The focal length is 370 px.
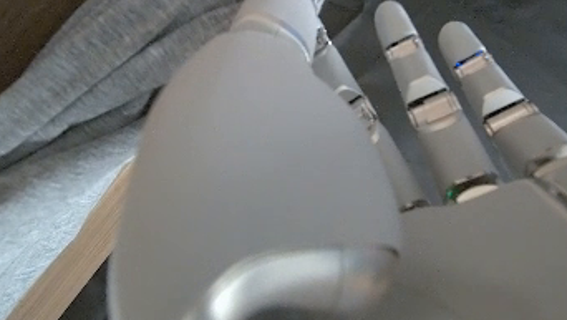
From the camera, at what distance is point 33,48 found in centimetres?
15.9

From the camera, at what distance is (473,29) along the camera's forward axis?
0.498 meters

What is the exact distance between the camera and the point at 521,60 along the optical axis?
1.615 feet

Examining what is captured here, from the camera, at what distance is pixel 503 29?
49.5 cm

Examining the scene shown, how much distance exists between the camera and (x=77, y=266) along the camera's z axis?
0.424 metres

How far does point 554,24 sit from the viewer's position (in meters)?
0.490

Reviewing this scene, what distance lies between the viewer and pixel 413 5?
1.656 ft

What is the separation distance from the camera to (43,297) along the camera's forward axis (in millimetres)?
403

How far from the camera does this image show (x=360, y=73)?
1.661 feet
